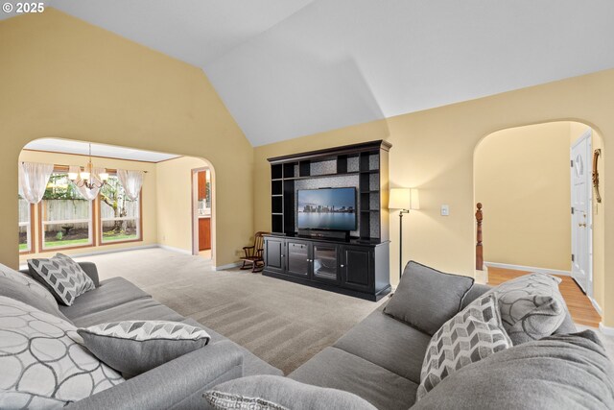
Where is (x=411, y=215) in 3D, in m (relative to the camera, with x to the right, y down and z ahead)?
(1.53, 0.16, 3.84)

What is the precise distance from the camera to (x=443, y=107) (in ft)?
11.6

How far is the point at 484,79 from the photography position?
3064mm

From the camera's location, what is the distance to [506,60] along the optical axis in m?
2.83

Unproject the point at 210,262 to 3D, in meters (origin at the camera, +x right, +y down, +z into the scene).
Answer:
(-2.19, 1.31, 5.94)

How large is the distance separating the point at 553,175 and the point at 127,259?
29.4 feet

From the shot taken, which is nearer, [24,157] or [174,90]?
[174,90]

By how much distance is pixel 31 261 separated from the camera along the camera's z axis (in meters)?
2.21

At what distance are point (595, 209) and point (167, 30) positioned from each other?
584cm

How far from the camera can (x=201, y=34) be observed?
3.70 m

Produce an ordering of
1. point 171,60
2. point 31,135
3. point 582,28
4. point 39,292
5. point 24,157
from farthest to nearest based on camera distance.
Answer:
1. point 24,157
2. point 171,60
3. point 31,135
4. point 582,28
5. point 39,292

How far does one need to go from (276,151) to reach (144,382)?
4.84m

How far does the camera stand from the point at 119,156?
22.7 ft

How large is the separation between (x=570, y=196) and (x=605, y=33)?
299 centimetres

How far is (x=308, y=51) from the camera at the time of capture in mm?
3572

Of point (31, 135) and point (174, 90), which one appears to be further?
point (174, 90)

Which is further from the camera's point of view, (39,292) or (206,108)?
(206,108)

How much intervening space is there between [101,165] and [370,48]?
7.53 meters

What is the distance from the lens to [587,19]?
236 centimetres

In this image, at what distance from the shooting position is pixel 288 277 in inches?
175

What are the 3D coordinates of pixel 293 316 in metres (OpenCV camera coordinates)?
(-0.16, 1.29, 3.03)

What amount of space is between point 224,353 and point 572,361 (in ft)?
3.57

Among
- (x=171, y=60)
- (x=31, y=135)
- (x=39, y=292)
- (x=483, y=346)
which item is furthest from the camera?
(x=171, y=60)
